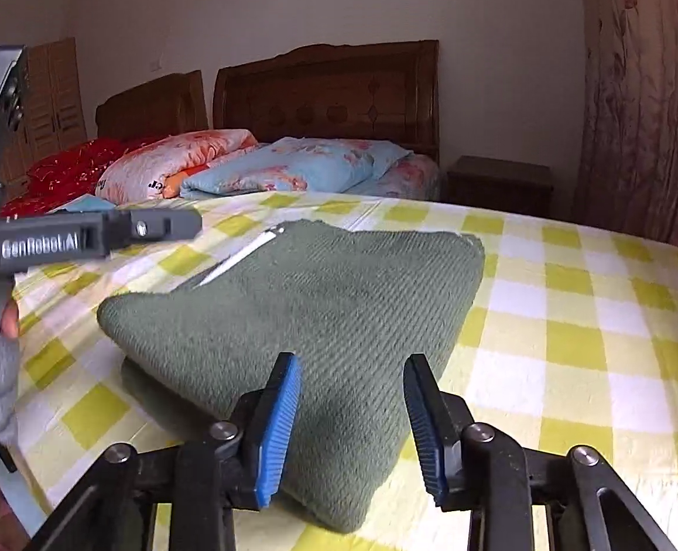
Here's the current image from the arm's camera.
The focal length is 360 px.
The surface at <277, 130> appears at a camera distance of 2.04 m.
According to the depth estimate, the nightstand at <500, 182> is 1.38 m from the camera.
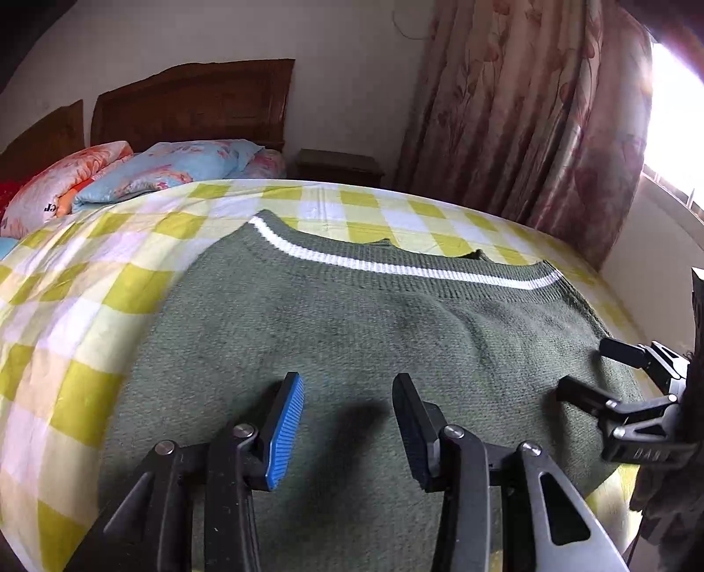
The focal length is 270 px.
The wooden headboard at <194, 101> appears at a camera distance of 1.08 m.
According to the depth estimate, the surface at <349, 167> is 1.31 m from the camera.
